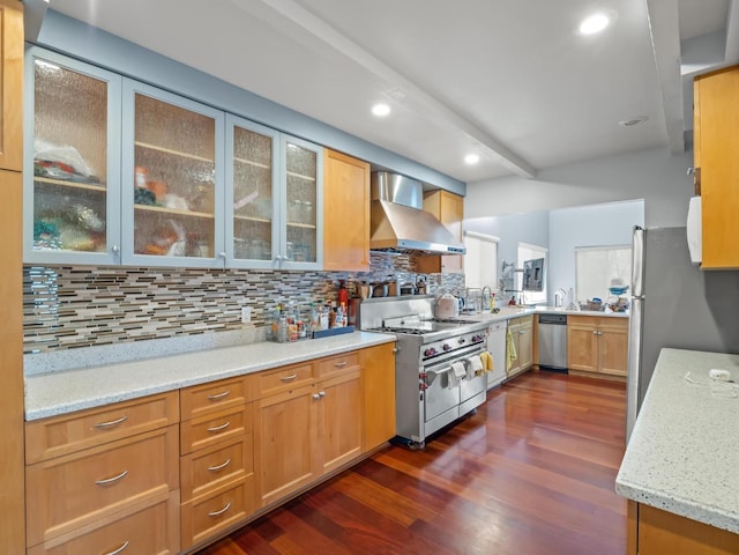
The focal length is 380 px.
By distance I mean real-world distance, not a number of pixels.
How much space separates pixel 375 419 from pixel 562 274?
5628mm

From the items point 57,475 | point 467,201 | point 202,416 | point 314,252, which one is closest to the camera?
point 57,475

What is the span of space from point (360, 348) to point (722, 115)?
7.24ft

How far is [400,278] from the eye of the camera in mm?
4082

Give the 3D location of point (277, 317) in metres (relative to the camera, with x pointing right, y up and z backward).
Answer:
(-0.68, -0.30, -2.79)

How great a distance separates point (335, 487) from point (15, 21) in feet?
8.67

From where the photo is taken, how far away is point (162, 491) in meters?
1.64

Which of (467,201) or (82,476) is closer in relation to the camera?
(82,476)

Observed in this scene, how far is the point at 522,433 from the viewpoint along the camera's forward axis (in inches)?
125

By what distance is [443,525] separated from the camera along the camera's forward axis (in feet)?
6.54

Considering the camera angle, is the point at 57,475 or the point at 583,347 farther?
the point at 583,347

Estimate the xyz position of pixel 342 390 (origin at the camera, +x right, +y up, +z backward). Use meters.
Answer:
(-0.18, -0.74, -2.48)

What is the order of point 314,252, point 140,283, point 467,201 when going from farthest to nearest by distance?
point 467,201 → point 314,252 → point 140,283

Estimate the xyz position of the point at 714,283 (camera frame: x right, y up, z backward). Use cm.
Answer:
(207, -4, -226)

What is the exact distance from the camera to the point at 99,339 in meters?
1.98

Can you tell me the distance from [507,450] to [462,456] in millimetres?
376

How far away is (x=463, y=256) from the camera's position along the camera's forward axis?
15.6 ft

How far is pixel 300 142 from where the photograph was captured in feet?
8.84

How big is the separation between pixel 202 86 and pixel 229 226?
78cm

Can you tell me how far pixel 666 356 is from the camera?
2131 mm

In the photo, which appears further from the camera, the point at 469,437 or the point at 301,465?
the point at 469,437

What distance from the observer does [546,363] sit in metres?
5.29

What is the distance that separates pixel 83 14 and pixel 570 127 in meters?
3.18
